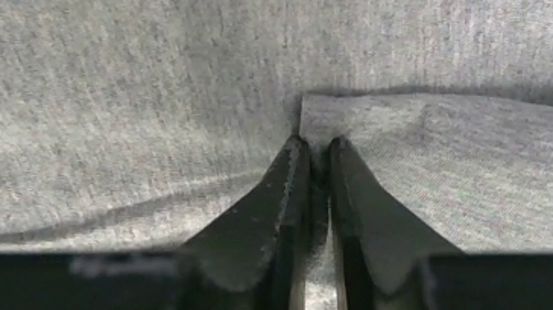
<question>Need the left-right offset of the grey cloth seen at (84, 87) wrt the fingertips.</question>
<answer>Roughly 47 millimeters left for the grey cloth seen at (84, 87).</answer>
